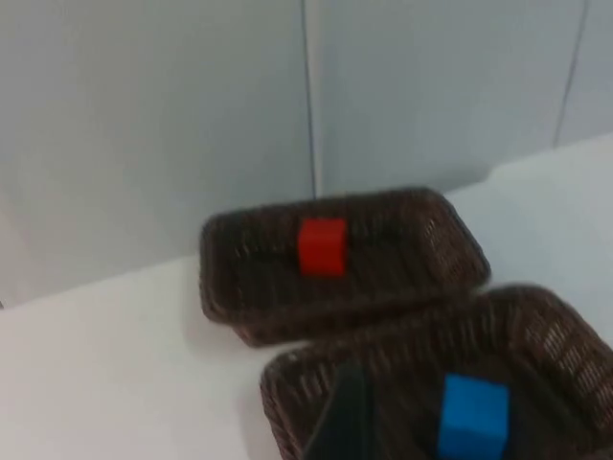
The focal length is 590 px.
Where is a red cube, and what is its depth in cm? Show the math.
Location: (323, 245)
Edge pixels: (322, 218), (322, 276)
Span in the image = 276 - 218 = 58 px
Physical span ≈ 6.6 cm
Distance = focal length · physical span / span in the image = 590 · 6.6 / 58 = 67.1 cm
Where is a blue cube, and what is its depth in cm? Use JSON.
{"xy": [471, 417], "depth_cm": 46.2}
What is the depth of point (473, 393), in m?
0.479
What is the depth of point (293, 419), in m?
0.485
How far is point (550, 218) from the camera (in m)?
0.766
